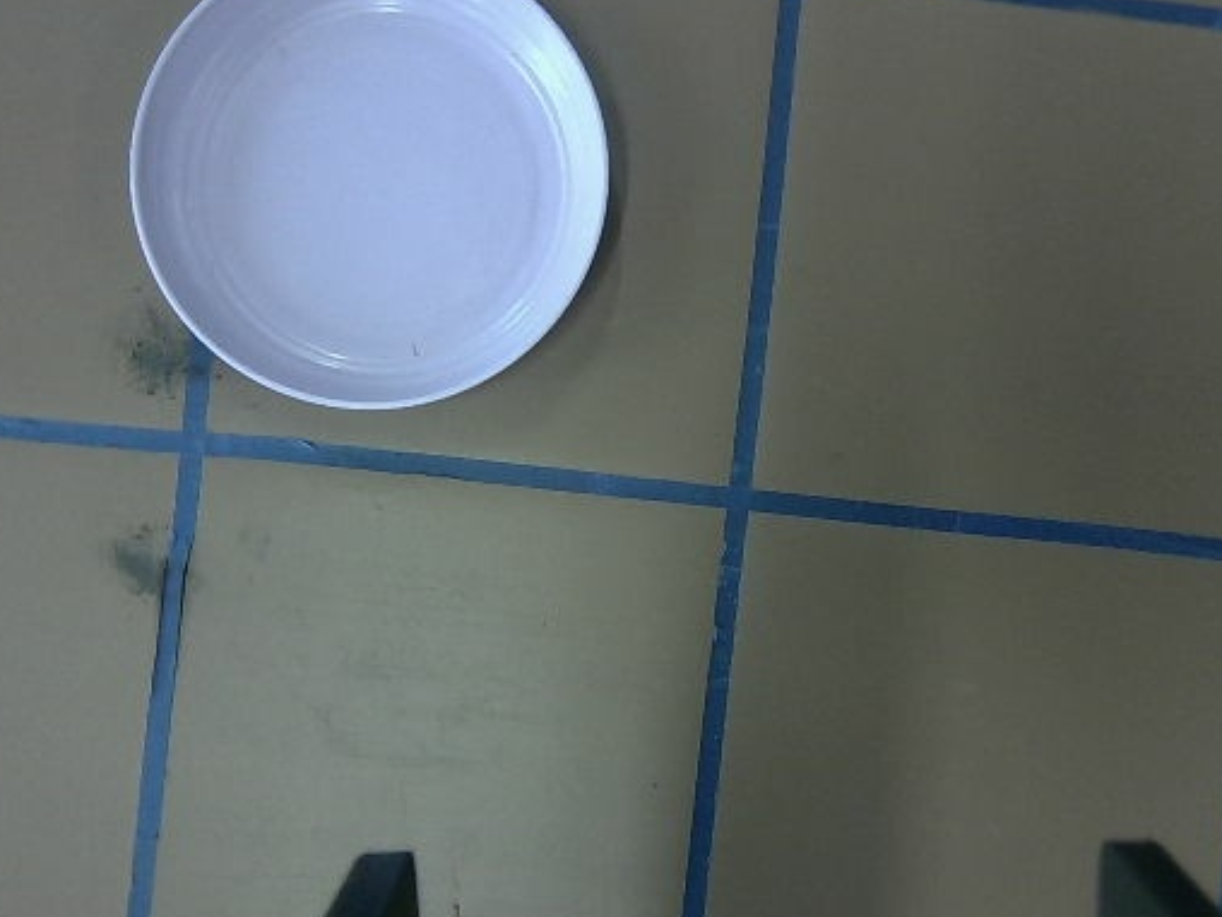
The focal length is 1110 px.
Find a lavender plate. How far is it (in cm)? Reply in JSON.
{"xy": [369, 172], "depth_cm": 48.3}
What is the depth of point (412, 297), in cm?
48.3
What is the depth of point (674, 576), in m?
0.488
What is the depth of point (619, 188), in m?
0.489
